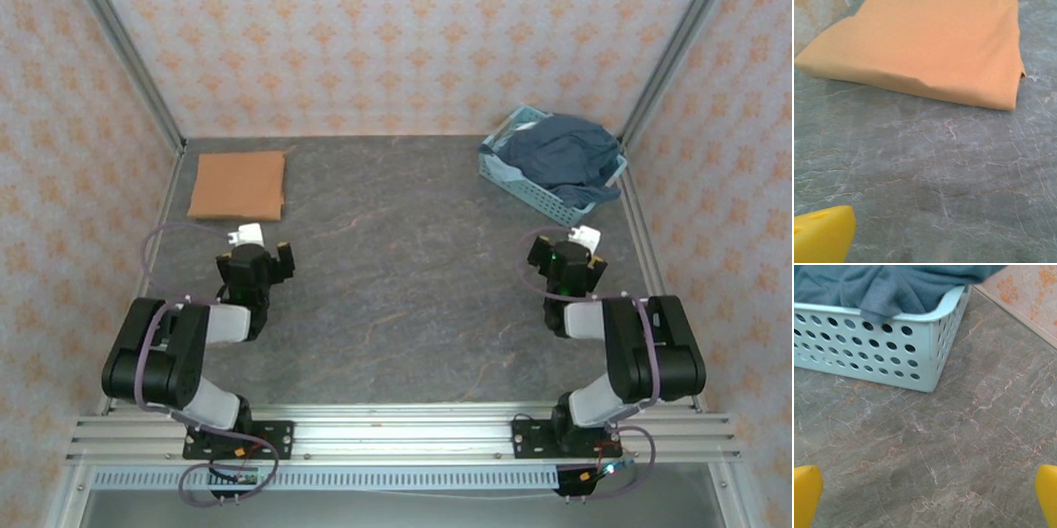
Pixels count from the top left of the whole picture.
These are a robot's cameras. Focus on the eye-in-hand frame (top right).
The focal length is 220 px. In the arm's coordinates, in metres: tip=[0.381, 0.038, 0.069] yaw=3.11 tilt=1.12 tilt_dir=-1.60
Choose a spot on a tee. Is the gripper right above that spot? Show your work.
Tee: pixel (932, 49)
Spot straight below the gripper: (960, 240)
Offset right in the picture ≈ -0.027 m
Offset up in the picture ≈ 0.169 m
Picture right, in the arm's axes = (cos(yaw), sin(yaw)) = (cos(3.11), sin(3.11)) = (-1.000, 0.032)
Picture up, in the arm's axes = (-sin(yaw), cos(yaw)) = (-0.032, -1.000)
Move = offset right * picture right + offset up * picture up = -0.027 * (-1.000, 0.032) + 0.169 * (-0.032, -1.000) = (0.022, -0.170) m
Target = tip + move = (0.381, 0.038) + (0.022, -0.170) = (0.403, -0.132) m
Length of the move = sqrt(0.022^2 + (-0.170)^2) = 0.171 m
Lined up (within 0.02 m)? 0.171 >= 0.02, so no
